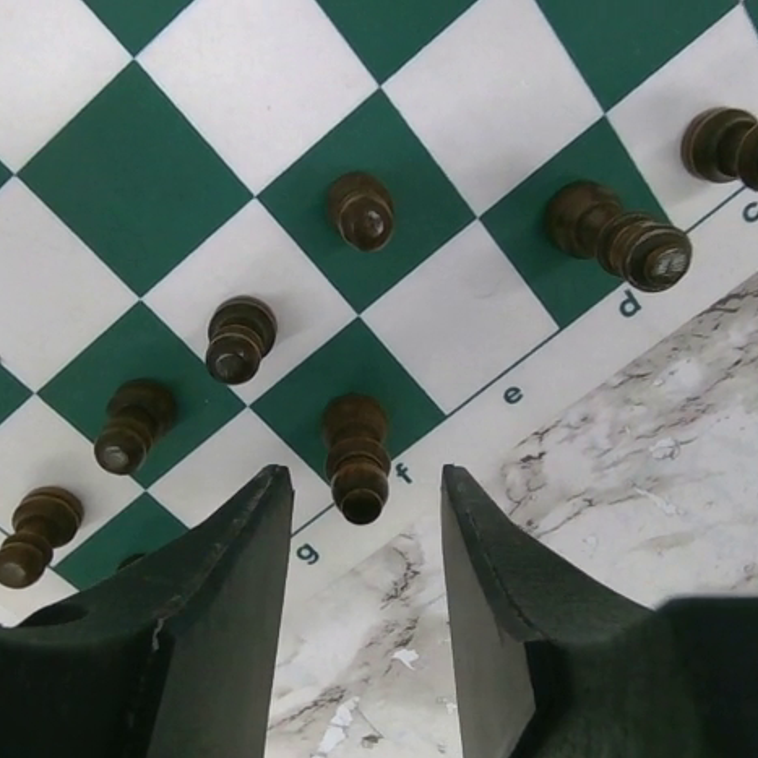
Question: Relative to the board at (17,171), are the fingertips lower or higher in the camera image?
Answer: lower

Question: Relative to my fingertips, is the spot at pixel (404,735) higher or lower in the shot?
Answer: lower

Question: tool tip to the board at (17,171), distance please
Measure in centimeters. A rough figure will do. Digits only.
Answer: 10

